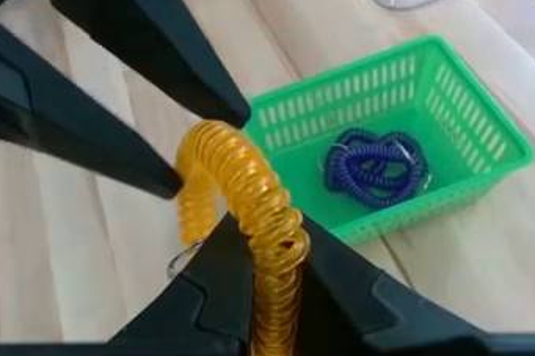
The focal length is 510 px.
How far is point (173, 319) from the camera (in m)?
0.061
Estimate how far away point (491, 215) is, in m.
0.327
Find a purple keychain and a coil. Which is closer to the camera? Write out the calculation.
Purple keychain: pixel (372, 163), depth ≈ 34.9 cm
Coil: pixel (272, 254), depth ≈ 8.4 cm
Depths: 8.4 < 34.9
Answer: coil
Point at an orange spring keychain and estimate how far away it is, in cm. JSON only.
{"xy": [236, 190], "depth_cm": 9.3}
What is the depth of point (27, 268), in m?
0.371
